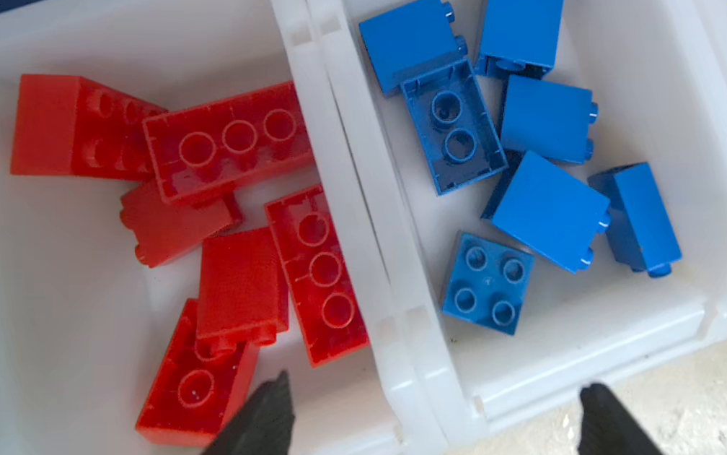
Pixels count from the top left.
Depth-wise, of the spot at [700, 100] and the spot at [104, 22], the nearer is the spot at [700, 100].
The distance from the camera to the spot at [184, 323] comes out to 223 millimeters.
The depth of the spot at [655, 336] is 173 millimeters.
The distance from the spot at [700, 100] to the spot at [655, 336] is 83 millimeters.
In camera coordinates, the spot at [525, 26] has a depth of 182 millimeters.
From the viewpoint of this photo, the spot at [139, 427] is 202 millimeters away.
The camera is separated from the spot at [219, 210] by 216 millimeters.
